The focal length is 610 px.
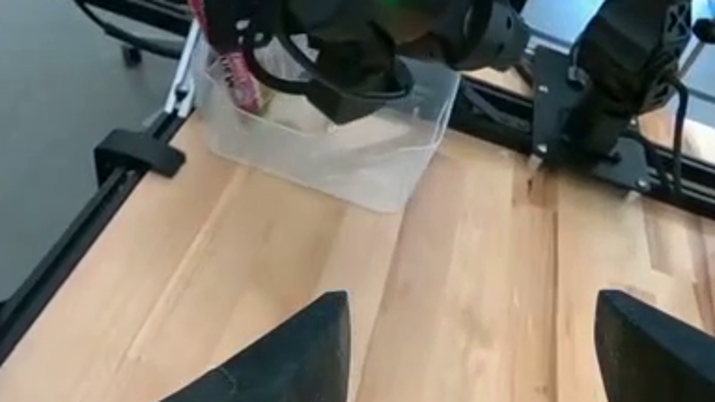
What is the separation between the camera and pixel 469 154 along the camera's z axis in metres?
0.575

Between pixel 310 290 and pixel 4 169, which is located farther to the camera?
pixel 4 169

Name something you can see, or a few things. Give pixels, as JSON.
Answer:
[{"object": "clear bin", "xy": [331, 141]}]

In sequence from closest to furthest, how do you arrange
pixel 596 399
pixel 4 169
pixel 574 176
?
1. pixel 596 399
2. pixel 574 176
3. pixel 4 169

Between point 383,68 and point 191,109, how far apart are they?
0.217 metres

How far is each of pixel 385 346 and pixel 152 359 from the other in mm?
146

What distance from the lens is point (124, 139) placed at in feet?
1.578

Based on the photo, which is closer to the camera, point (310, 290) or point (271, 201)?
point (310, 290)

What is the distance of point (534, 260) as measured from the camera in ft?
1.629

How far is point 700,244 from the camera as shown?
22.11 inches

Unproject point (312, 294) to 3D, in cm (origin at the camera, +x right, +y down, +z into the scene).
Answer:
(-3.0, 6.5, 42.9)

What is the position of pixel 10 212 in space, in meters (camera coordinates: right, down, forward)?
(-0.740, 0.025, 1.382)

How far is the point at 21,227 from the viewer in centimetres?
136.3

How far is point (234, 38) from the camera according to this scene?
361 millimetres

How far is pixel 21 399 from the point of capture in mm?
344

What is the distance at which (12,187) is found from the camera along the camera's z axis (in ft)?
4.677

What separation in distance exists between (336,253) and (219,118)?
14.0 cm

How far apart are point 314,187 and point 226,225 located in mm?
80
